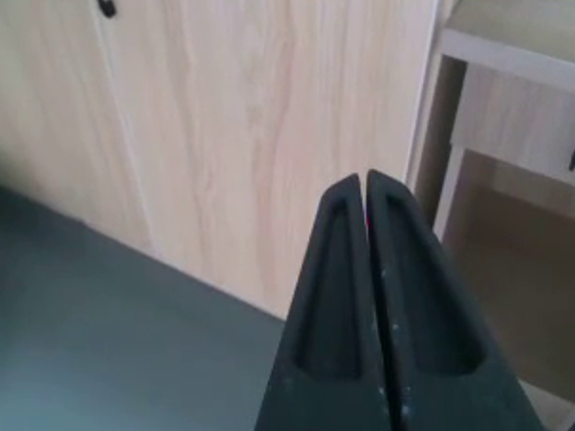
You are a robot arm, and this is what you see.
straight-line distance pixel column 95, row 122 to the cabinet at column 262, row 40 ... 365 millimetres
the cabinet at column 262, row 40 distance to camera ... 692 millimetres
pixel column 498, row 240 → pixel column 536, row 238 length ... 71 millimetres
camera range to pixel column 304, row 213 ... 858 millimetres
